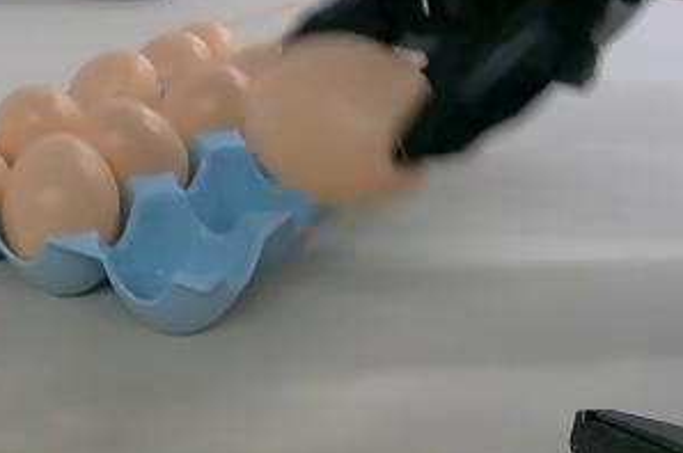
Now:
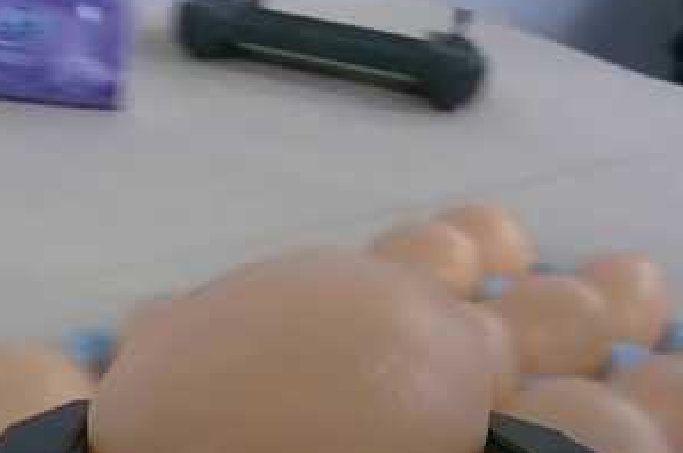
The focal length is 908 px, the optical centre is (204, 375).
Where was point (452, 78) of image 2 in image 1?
out of view
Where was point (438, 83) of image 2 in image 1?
out of view
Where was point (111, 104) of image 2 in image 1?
out of view
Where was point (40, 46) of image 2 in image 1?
out of view
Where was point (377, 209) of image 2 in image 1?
hidden
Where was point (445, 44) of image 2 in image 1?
out of view
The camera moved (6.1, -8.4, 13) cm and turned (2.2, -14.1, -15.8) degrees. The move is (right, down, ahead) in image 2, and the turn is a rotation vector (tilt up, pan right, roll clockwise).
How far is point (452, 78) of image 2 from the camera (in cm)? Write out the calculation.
Match in image 1: out of view, so can't triangulate
Estimated depth ≈ 58.5 cm
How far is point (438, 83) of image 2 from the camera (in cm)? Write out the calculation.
Match in image 1: out of view, so can't triangulate
Estimated depth ≈ 59.0 cm
